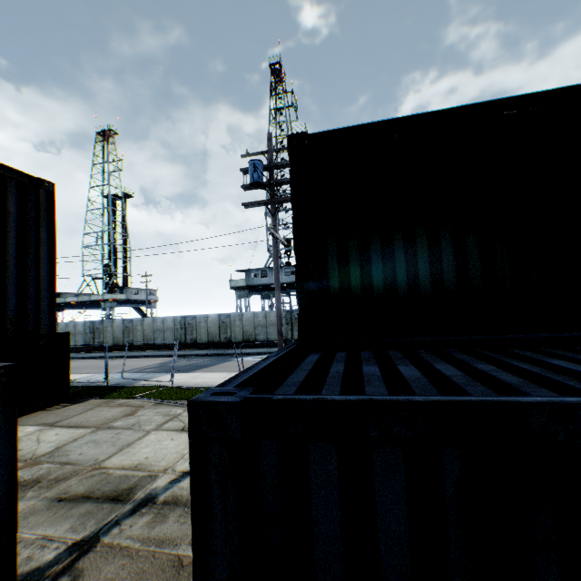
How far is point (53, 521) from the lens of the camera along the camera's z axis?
506 centimetres

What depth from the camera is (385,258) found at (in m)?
3.98

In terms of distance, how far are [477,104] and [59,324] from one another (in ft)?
135

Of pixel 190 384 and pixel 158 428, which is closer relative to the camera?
pixel 158 428

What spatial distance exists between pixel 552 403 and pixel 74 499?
778 centimetres

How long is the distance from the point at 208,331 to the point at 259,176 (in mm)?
21801

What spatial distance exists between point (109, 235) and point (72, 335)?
2473 cm

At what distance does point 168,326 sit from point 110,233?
2916 centimetres

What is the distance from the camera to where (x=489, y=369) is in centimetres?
224

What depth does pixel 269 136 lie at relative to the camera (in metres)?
10.5

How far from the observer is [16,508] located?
323 cm

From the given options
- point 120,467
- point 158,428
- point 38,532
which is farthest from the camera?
point 158,428

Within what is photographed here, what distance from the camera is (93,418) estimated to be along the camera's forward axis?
1021 centimetres

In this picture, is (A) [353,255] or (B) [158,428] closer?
(A) [353,255]

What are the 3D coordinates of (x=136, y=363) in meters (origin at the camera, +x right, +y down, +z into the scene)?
(-12.35, 5.86, 23.31)

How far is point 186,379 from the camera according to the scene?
15539 millimetres

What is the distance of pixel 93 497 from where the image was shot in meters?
5.70

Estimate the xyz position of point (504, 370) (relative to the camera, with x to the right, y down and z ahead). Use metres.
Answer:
(1.67, 0.63, 2.27)

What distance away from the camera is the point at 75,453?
25.0 feet

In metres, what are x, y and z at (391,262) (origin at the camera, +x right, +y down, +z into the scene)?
(1.38, -0.38, 3.95)

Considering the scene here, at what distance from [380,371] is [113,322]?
35.0 metres

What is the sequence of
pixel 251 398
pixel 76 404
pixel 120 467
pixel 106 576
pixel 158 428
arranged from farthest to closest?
pixel 76 404 → pixel 158 428 → pixel 120 467 → pixel 106 576 → pixel 251 398

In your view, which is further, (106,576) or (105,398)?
(105,398)
